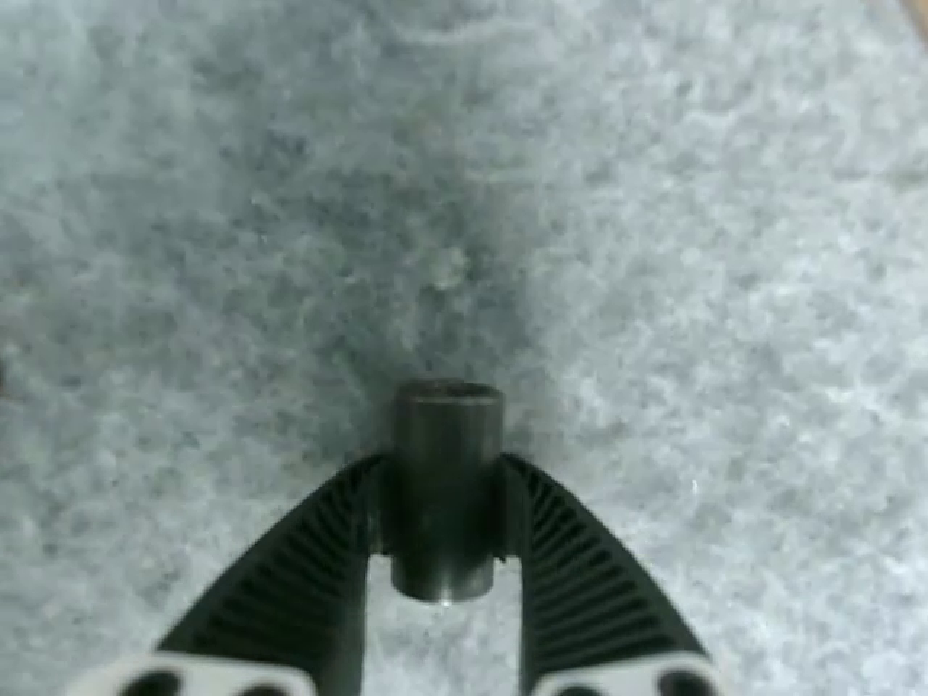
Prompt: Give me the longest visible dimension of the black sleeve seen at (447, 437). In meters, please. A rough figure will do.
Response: 0.04 meters

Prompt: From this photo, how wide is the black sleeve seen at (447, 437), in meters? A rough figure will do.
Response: 0.02 meters

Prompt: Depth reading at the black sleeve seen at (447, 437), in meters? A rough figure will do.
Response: 0.11 meters

